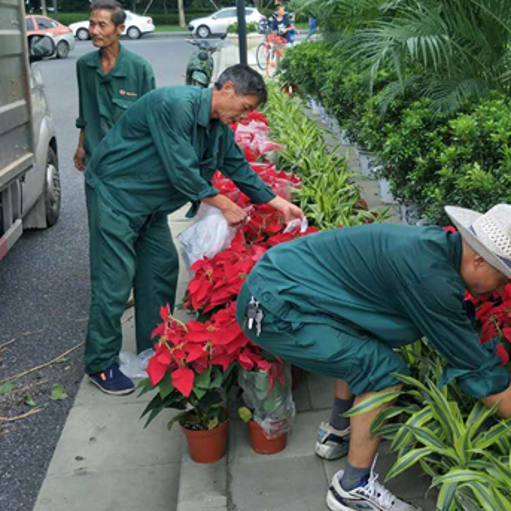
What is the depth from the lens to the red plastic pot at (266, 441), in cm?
343.0
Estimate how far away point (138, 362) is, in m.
4.520
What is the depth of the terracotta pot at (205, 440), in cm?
339.1
